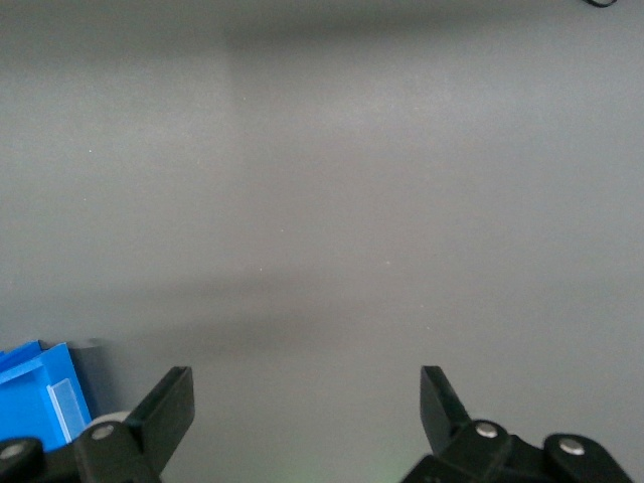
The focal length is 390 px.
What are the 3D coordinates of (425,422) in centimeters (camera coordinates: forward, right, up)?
(14.2, 3.7, -6.6)

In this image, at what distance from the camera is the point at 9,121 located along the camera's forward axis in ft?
1.766

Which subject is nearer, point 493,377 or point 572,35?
point 572,35

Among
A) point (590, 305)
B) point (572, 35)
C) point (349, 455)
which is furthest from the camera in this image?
point (349, 455)

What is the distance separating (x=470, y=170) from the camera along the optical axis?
1.822ft

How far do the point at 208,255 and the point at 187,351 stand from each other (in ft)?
0.533

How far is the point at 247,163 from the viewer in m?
0.552

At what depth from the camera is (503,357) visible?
61.5cm

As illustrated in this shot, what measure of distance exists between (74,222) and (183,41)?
0.995 feet

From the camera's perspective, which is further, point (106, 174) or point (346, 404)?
point (346, 404)

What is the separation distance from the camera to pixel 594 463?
0.089 meters

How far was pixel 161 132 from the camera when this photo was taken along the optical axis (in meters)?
0.542

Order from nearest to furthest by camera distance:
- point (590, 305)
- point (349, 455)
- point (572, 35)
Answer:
point (572, 35)
point (590, 305)
point (349, 455)

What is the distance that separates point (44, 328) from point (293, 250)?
16.13 inches

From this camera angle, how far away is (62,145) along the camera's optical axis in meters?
0.545

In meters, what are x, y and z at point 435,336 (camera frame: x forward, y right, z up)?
(0.607, 0.173, -0.146)

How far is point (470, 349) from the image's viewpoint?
61.2 centimetres

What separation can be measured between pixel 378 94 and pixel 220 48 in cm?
22.2

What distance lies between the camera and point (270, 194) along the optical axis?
0.561 metres

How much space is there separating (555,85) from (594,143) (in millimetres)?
101

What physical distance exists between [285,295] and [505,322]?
13.56 inches

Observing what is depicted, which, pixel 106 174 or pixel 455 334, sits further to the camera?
pixel 455 334

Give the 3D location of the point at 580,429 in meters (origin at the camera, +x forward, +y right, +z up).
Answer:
(0.642, 0.426, -0.310)
